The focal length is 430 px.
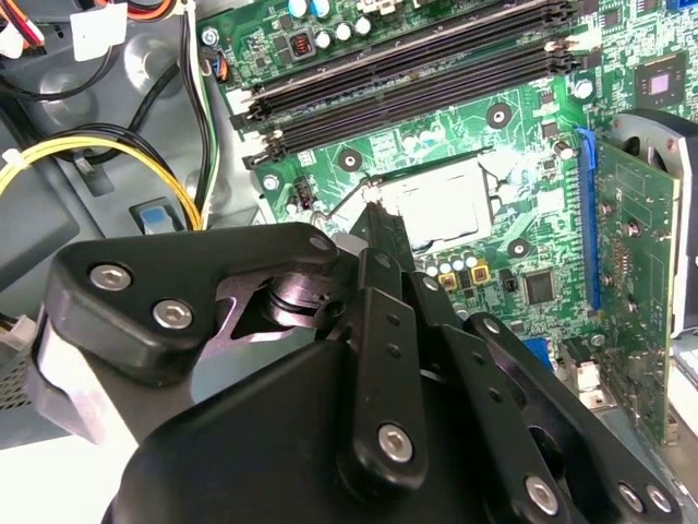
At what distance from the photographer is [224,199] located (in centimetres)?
24.5

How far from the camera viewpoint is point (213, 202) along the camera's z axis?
0.245m

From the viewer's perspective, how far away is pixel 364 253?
121 mm

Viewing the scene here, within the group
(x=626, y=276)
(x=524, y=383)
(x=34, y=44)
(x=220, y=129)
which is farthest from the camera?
(x=220, y=129)

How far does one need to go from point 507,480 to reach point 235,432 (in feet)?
0.138

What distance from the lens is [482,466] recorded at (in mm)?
71

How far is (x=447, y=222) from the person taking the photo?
0.231 meters

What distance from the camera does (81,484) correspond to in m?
0.130

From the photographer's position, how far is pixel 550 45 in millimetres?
187

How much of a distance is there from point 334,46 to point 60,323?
6.60 inches

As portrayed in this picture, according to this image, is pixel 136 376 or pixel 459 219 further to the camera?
pixel 459 219

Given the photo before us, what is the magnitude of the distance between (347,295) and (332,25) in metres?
0.137

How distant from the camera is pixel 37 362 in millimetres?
79

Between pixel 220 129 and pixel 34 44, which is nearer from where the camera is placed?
pixel 34 44

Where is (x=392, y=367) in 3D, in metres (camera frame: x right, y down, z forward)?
(0.008, 0.020, 0.079)

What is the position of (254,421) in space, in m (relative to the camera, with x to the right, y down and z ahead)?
(-0.014, 0.024, 0.064)

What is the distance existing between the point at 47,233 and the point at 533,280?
0.268 m
